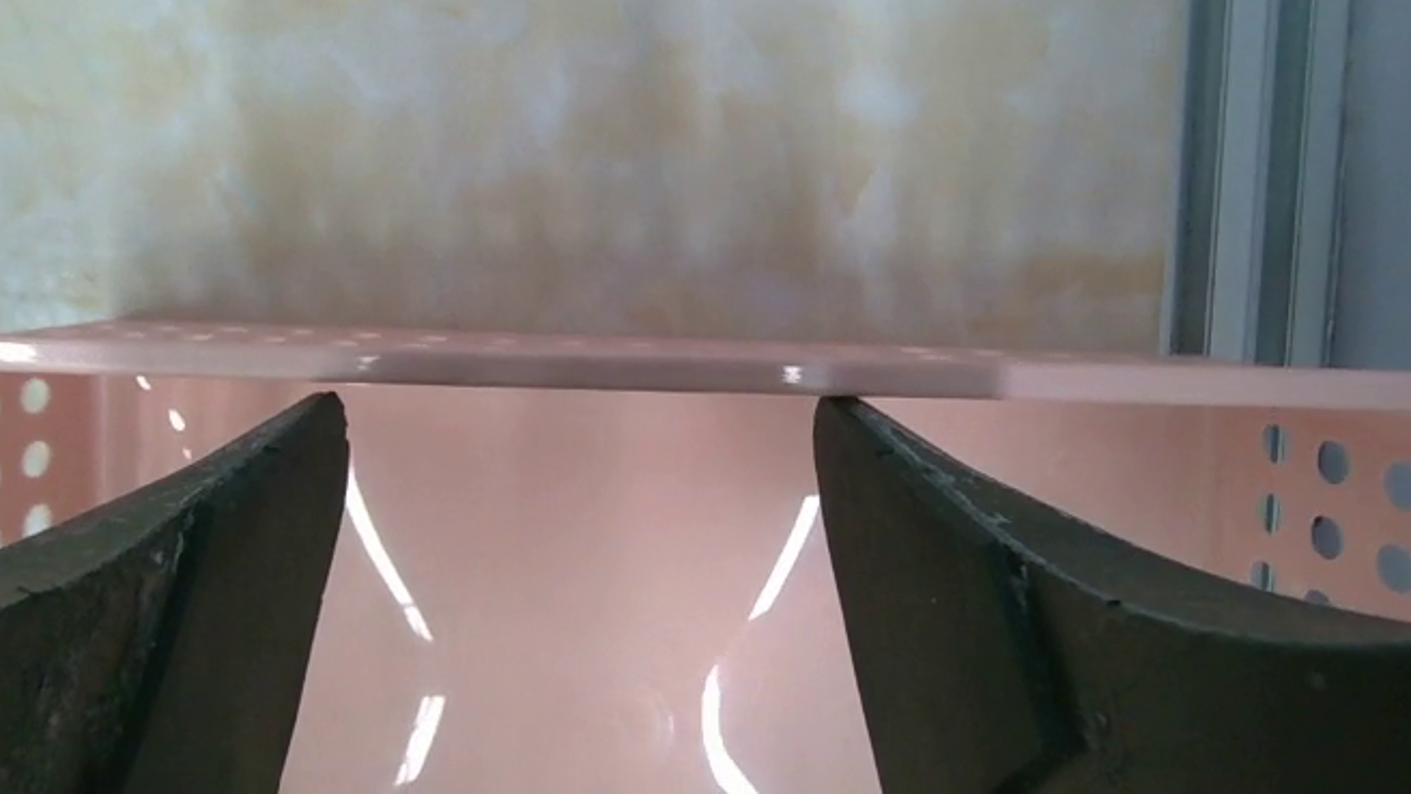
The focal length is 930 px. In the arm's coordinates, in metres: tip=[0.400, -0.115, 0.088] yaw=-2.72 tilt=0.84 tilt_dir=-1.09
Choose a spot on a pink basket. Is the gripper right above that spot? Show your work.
Pink basket: at (581, 642)
Where the gripper would land: (604, 360)
Gap right in the image ≈ -0.005 m
Gap up in the image ≈ -0.070 m
Image right, in the arm's axes = (cos(yaw), sin(yaw)) = (cos(-2.72), sin(-2.72)) = (-0.912, -0.409)
Image up, in the arm's axes = (-sin(yaw), cos(yaw)) = (0.409, -0.912)
Move = gap right · image right + gap up · image up = -0.005 · (-0.912, -0.409) + (-0.070) · (0.409, -0.912) = (-0.024, 0.066) m
Goal = tip + move = (0.400, -0.115) + (-0.024, 0.066) = (0.376, -0.049) m
Length of the move = √((-0.024)² + 0.066²) = 0.070 m
Lined up (within 0.02 m)? 0.070 ≥ 0.02, so no
